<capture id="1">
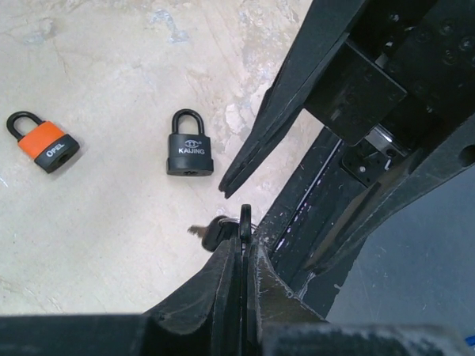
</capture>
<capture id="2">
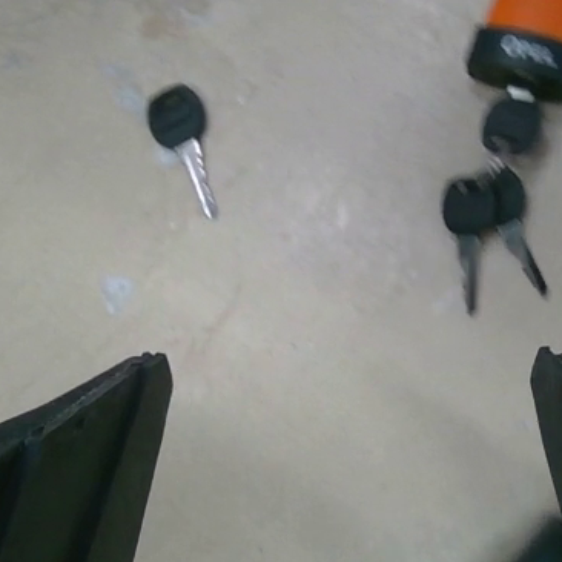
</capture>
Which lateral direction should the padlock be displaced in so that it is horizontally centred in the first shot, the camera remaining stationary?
right
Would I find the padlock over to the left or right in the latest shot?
right
